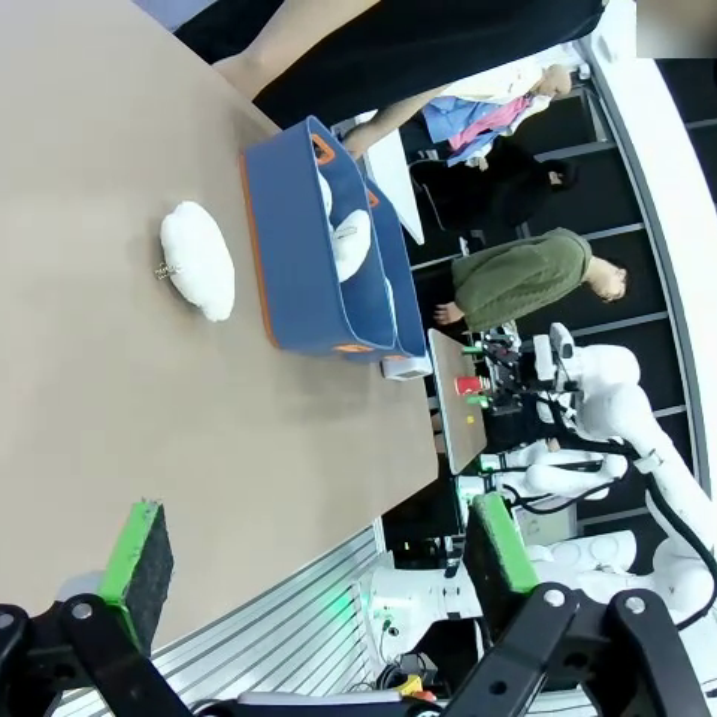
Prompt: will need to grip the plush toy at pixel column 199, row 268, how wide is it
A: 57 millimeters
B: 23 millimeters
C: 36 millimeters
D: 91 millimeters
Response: A

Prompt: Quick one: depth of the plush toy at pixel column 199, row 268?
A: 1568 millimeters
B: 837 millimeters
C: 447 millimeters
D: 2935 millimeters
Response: C

